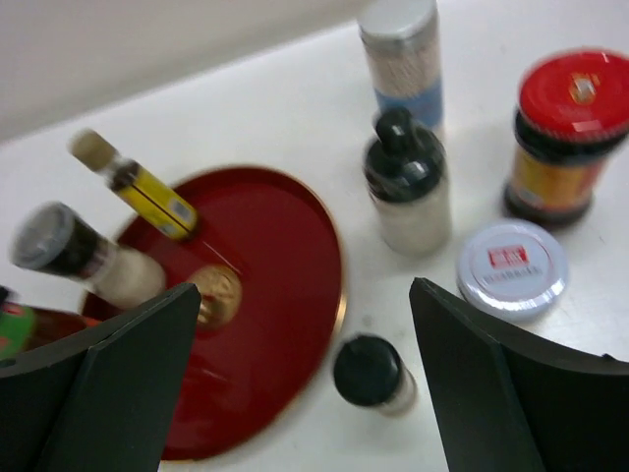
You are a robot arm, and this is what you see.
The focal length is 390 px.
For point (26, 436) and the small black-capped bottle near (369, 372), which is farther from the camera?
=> the small black-capped bottle near (369, 372)
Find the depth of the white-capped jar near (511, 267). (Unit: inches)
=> 9.0 inches
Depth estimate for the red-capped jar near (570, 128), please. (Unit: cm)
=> 21.8 centimetres
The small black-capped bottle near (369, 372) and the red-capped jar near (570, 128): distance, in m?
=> 0.179 metres
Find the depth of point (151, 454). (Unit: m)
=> 0.106 metres
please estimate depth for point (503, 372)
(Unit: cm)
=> 7.6 centimetres
